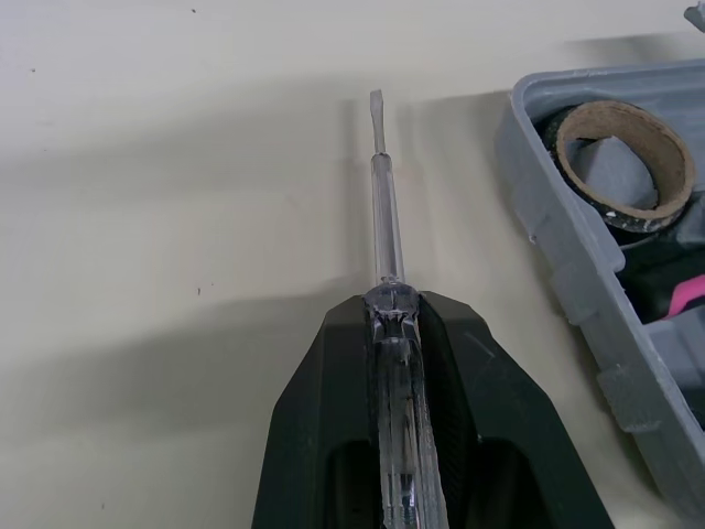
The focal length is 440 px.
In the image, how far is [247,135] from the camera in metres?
0.12

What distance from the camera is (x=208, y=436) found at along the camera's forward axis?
0.09m

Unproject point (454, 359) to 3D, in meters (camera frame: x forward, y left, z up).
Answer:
(0.071, -0.016, -0.015)

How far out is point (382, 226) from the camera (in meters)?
0.11

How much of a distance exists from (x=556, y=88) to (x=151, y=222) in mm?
117

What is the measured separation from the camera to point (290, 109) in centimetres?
12.9

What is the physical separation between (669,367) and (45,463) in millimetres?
138

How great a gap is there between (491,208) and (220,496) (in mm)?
94

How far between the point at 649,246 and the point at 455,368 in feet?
0.26

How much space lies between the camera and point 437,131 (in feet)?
0.42

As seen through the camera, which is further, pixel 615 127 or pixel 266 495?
pixel 615 127

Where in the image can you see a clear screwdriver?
(380, 220)

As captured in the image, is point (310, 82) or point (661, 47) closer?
point (310, 82)

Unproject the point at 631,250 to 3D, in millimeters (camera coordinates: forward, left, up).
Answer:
(112, -72, 4)

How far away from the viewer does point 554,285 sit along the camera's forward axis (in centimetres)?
10.9

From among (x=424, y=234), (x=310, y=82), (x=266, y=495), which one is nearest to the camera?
(x=266, y=495)

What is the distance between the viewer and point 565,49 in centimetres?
15.2

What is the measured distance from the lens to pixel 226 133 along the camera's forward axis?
0.12 m
